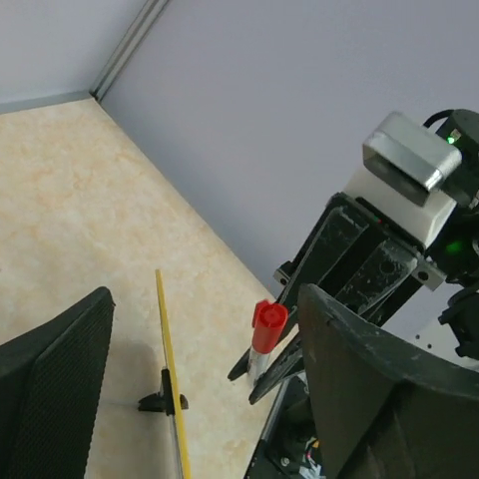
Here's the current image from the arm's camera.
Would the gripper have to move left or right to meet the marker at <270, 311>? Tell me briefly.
With the gripper as reference, the marker at <270, 311> sits to the right.
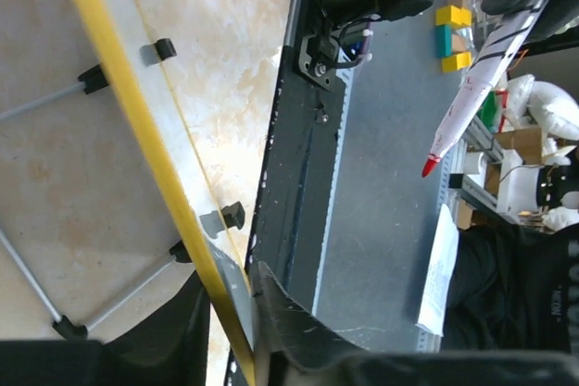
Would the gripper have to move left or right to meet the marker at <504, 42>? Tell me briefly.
With the gripper as reference, the marker at <504, 42> sits to the right.
